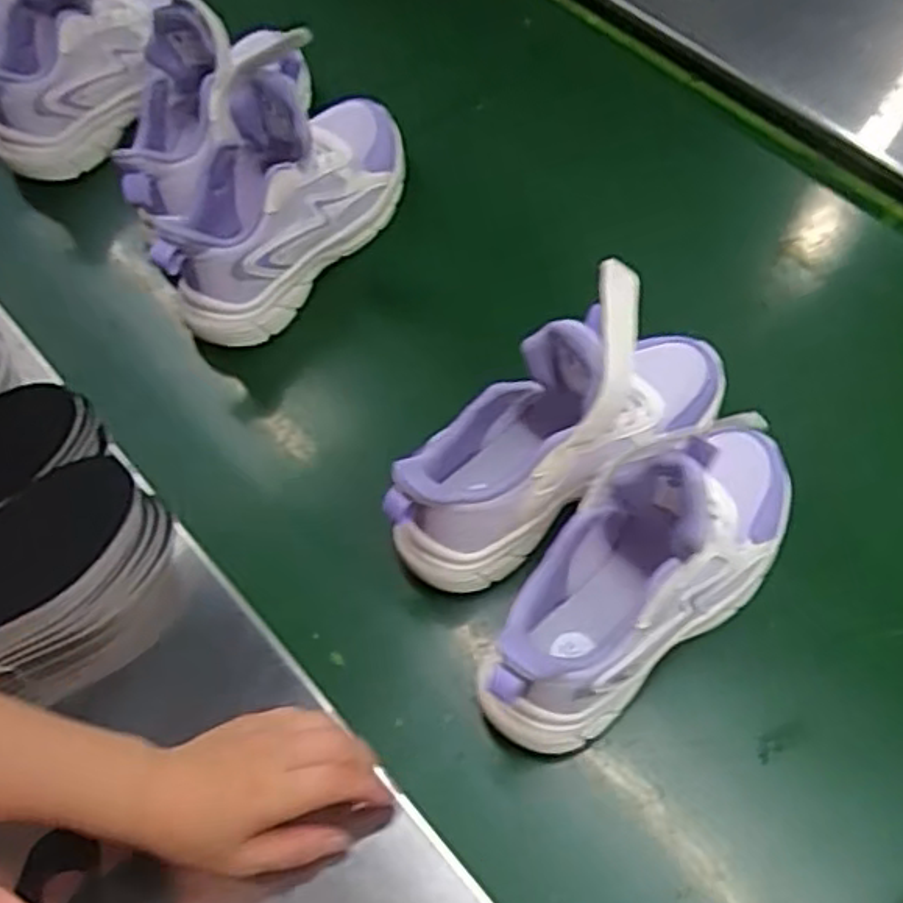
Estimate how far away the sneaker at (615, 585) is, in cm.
48.5
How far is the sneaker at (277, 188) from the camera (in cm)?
62.0
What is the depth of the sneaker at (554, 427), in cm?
52.2
